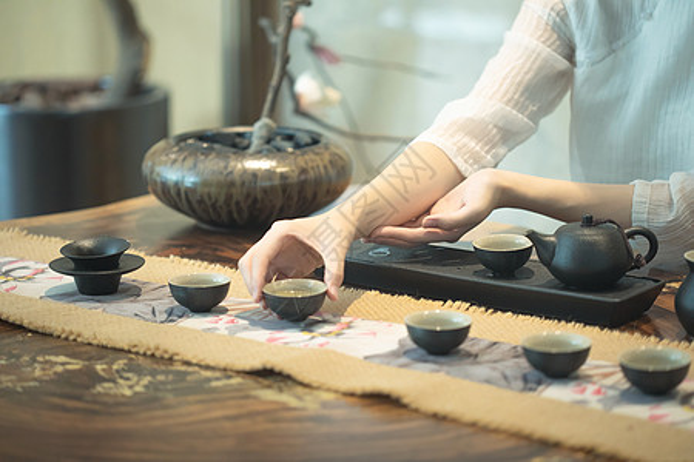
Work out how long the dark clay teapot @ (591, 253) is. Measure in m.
0.13 m

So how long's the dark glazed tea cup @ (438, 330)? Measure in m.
0.06 m

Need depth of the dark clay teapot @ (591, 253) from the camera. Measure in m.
1.45 m

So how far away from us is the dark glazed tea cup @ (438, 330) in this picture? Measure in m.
1.33 m

